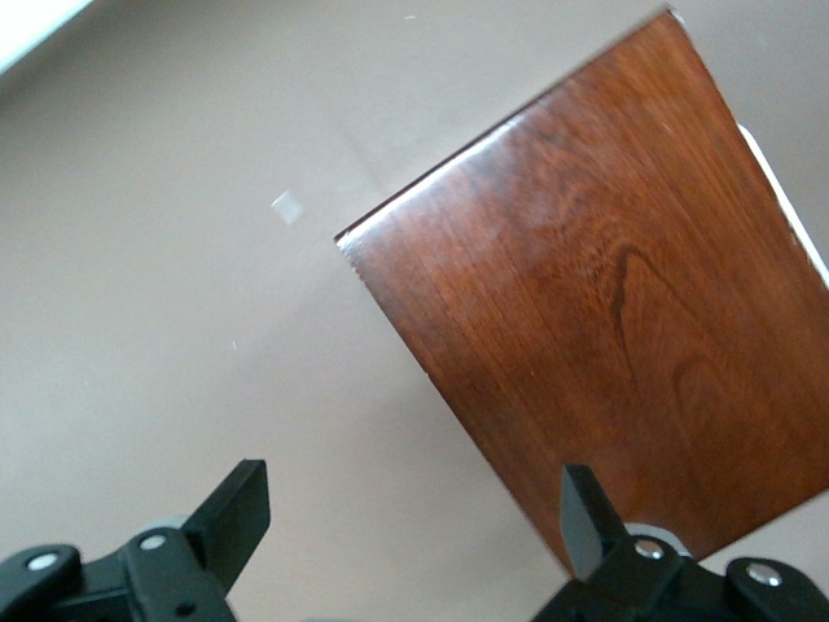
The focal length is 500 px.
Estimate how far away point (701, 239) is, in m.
0.326
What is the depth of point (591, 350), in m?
0.340
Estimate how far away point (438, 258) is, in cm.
33.4
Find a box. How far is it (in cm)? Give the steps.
Location: (622, 298)
Edge pixels: (501, 124), (774, 518)
Size in the image = √((774 − 501)² + (518 − 124)²) = 479 px
Actual size ≈ 33.7 cm
Distance = focal length × actual size ÷ size in the image = 500 × 33.7 ÷ 479 = 35.2 cm
